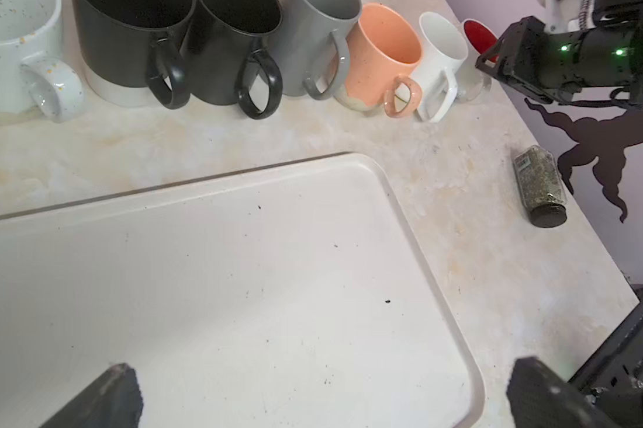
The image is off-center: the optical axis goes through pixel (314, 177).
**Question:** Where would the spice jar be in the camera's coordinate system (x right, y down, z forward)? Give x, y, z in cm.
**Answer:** (30.3, 3.2, 54.9)

